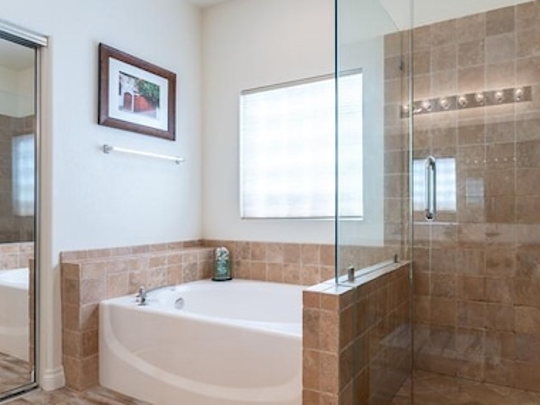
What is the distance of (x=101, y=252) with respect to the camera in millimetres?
2601

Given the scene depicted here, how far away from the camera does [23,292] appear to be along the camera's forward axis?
2370 mm

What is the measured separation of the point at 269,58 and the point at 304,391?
236cm

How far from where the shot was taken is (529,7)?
2067mm

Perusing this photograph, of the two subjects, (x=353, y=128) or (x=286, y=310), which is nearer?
(x=353, y=128)

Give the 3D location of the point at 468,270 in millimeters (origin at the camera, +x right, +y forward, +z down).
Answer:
(1176, 2229, 404)

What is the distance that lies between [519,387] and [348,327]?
1.27m

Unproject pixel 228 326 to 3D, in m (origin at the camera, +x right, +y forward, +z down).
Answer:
(-0.19, 1.85, 0.58)

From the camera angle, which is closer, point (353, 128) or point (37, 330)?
point (353, 128)

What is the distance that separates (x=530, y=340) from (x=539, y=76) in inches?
57.0

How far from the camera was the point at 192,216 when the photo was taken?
3.27 meters

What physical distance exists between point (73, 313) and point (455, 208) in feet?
7.50

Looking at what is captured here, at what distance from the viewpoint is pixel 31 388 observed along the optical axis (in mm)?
2318

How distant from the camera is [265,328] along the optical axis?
174cm

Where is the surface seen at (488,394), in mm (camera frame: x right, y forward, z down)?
(1150, 1963, 1009)

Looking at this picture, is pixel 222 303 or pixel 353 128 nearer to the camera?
pixel 353 128

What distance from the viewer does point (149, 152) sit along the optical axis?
294 cm

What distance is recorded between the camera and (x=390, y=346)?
1868 mm

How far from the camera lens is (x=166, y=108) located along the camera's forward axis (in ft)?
9.98

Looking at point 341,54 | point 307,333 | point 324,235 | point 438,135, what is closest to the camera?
point 307,333

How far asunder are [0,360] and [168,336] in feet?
3.38

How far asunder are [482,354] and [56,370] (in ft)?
7.99

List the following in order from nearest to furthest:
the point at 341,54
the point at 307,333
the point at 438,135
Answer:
the point at 307,333, the point at 341,54, the point at 438,135
